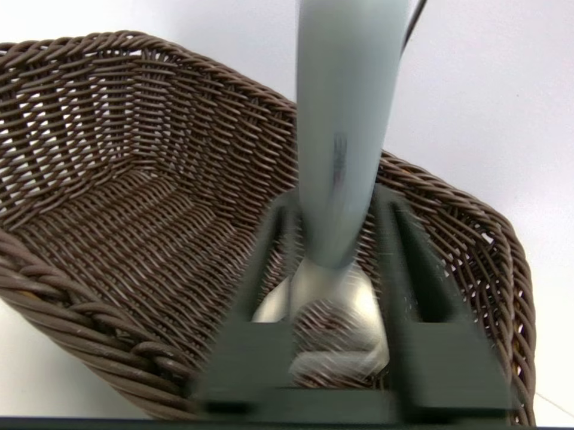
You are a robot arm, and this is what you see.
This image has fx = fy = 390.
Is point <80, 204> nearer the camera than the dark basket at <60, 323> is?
no
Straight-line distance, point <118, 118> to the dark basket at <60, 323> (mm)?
Estimated: 212 mm.
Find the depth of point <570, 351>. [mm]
That's 253 mm.
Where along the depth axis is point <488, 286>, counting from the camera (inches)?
Point <488, 286> sits about 7.8 in away.
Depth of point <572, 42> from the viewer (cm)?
It's 18.5 cm away.
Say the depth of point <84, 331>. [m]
It's about 0.113 m away.
